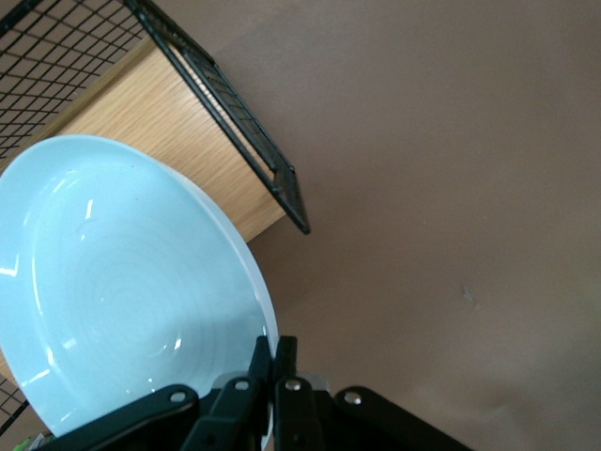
- What depth does the camera see point column 450, row 396 at? Report lengths in cm. Use a full sentence.
- Relative to the camera, point column 450, row 396 sits at a depth of 54 centimetres.
- Along the viewing direction, how far away is point column 223, row 349? Report lengths in cm. Use a full sentence.
- The camera is separated from point column 223, row 349 by 16 centimetres.
- In this picture, how far from the camera is point column 310, row 339? Report lengths in cm. Use a full sentence.
- Measured from the camera, point column 310, row 339 is 50 centimetres away.
